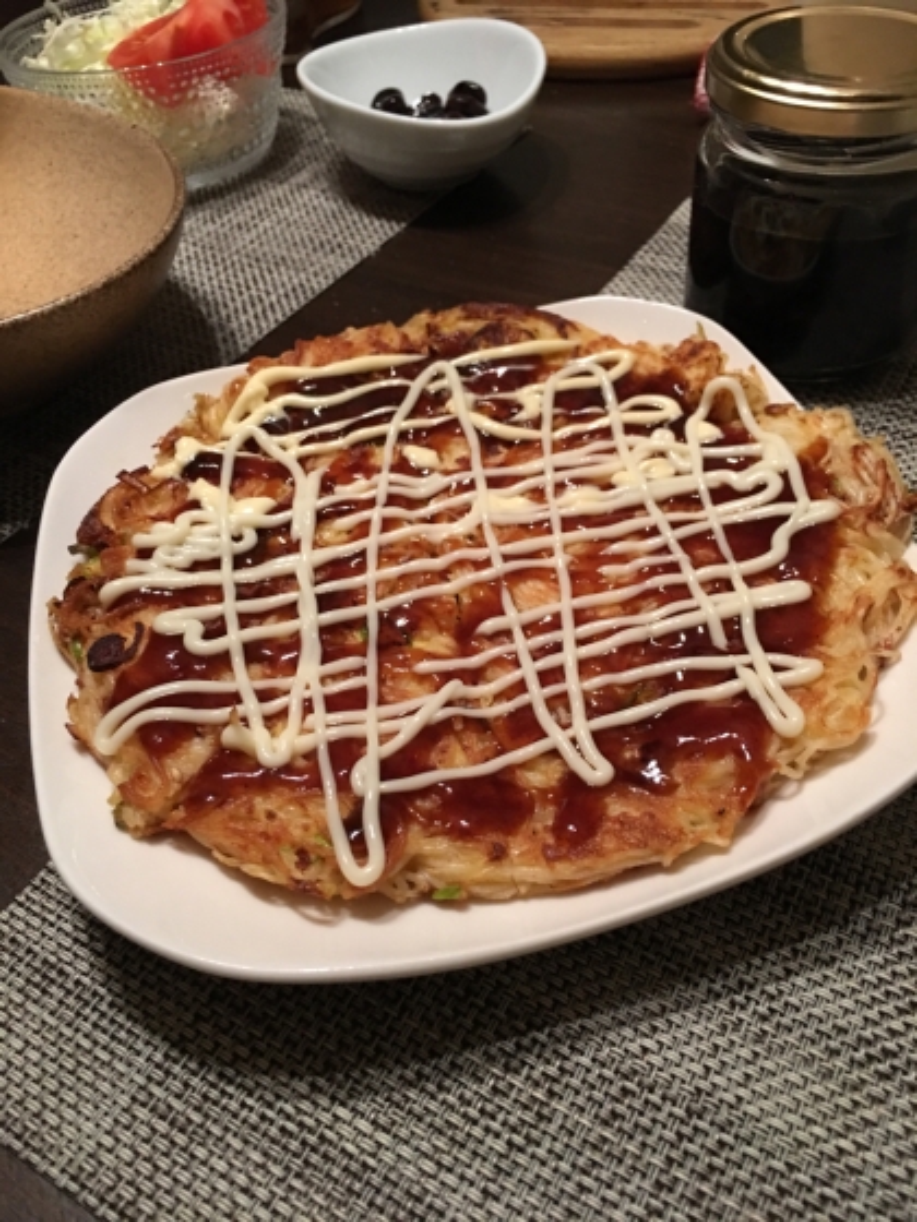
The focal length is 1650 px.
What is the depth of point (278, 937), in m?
0.379
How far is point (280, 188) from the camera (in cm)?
69.4
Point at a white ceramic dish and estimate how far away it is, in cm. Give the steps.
Pixel: (424, 75)
Edges: (317, 112), (542, 77)
Apparent size = √((542 − 317)² + (112 − 77)²) = 228 px
Physical size ≈ 9.5 cm
Distance from the camera = focal length × physical size / apparent size = 1650 × 9.5 / 228 = 68.8 cm
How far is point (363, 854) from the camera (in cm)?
38.6
